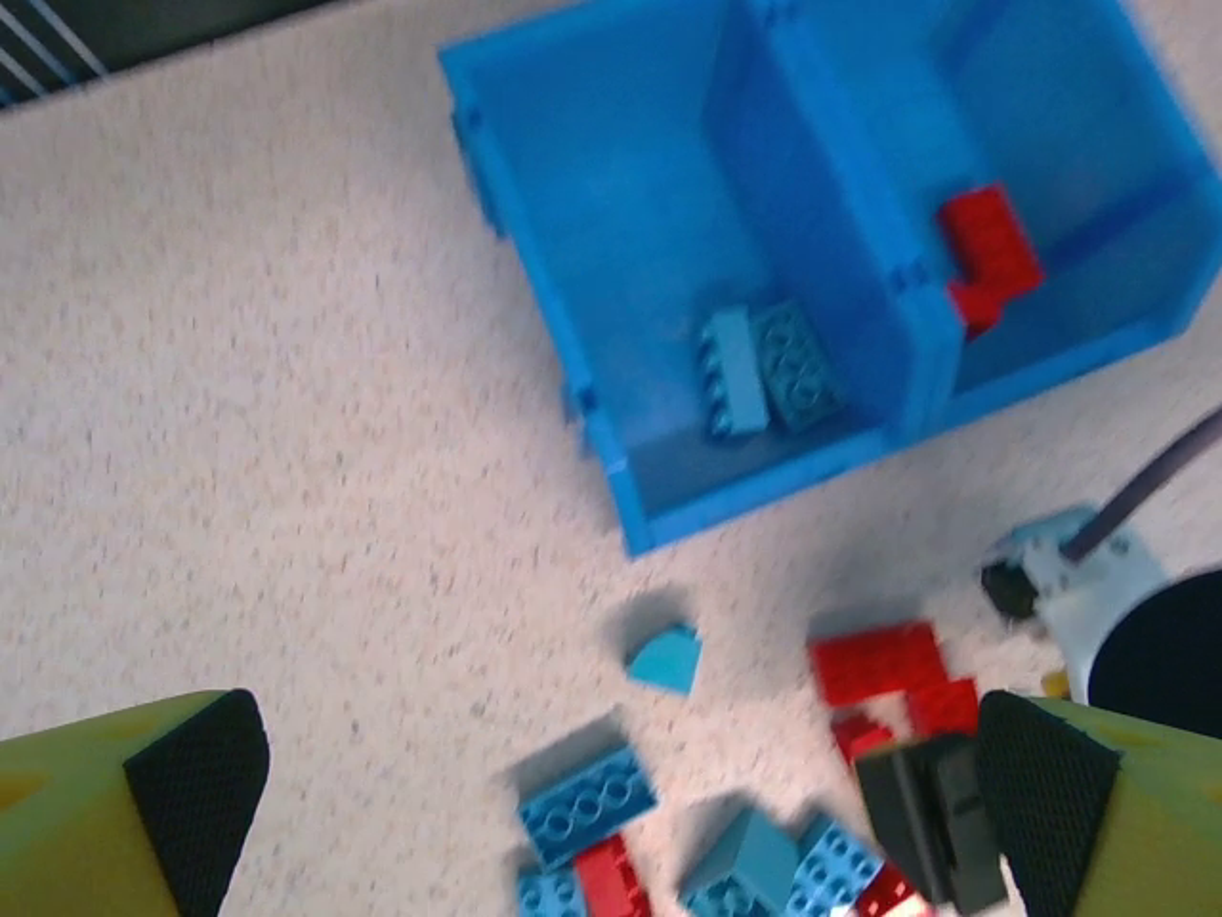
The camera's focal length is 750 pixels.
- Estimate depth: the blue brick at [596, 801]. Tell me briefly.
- From the lens, the blue brick at [596, 801] is about 362mm away.
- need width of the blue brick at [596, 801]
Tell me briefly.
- The width of the blue brick at [596, 801] is 33mm.
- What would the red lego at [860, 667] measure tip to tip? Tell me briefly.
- The physical length of the red lego at [860, 667] comes to roughly 65mm.
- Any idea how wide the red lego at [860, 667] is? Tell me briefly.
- Side to side, the width of the red lego at [860, 667] is about 31mm.
